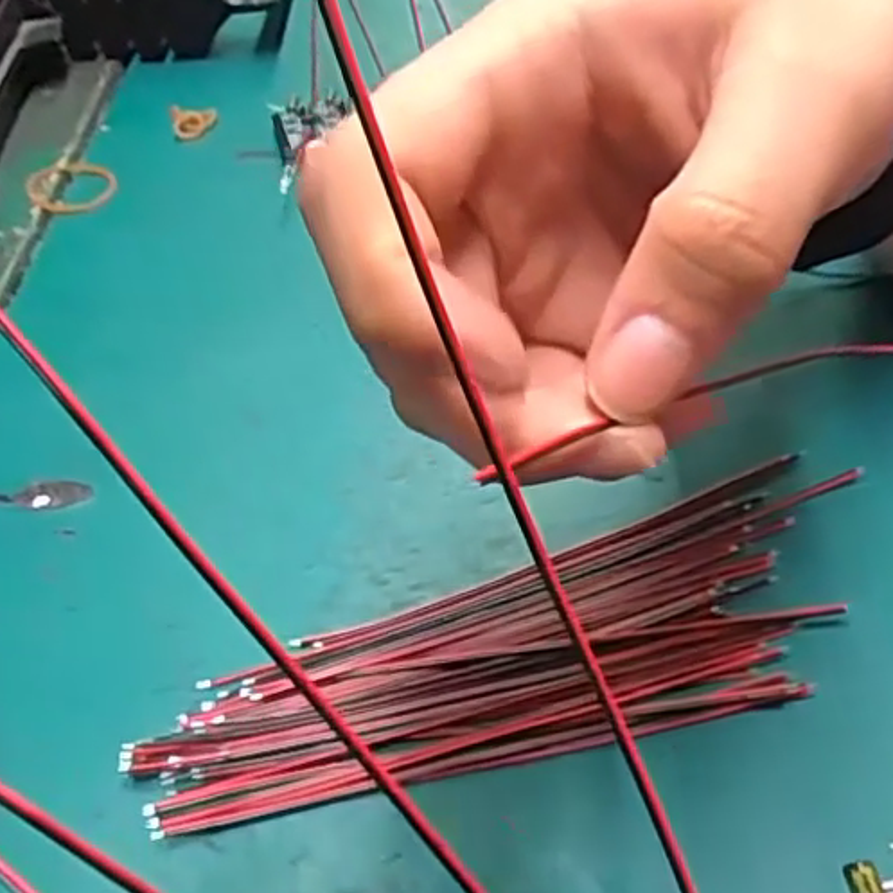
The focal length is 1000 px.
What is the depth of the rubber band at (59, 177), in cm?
37.0
